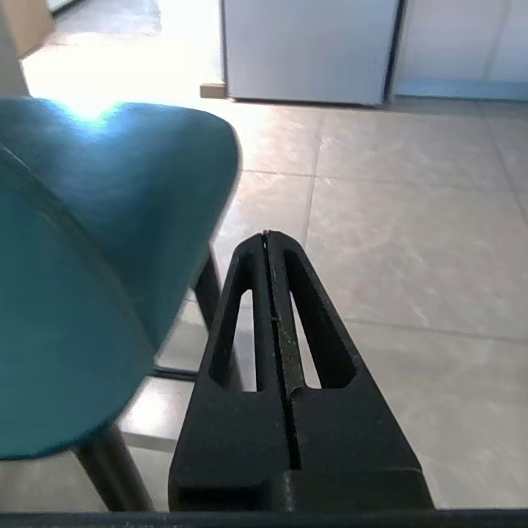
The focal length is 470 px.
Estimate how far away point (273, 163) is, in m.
1.576
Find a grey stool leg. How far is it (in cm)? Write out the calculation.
Pixel: (105, 457)
Endpoints: (94, 485), (135, 465)
Size in the image = √((135 - 94)² + (485 - 465)²) = 46 px
True size ≈ 3.7 cm
Depth = focal length · true size / size in the image = 470 · 3.7 / 46 = 37.8 cm
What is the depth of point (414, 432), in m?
0.857
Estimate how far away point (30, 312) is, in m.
0.207
